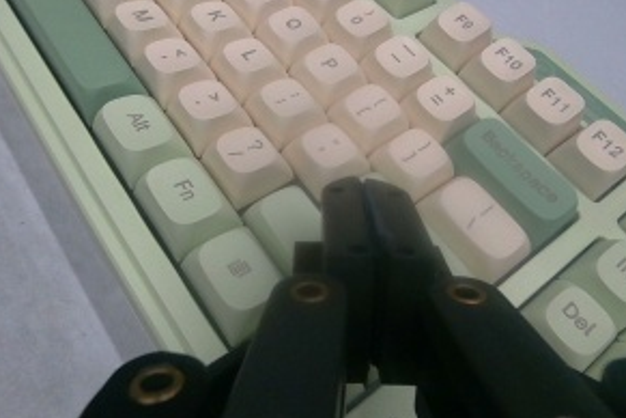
**Question:** What's the span of the large cream key at (x=472, y=227) along its longest direction, in cm?
**Answer:** 2.6cm

**Question:** Report the depth value at the large cream key at (x=472, y=227). (Unit: cm)
**Answer:** 11.4cm

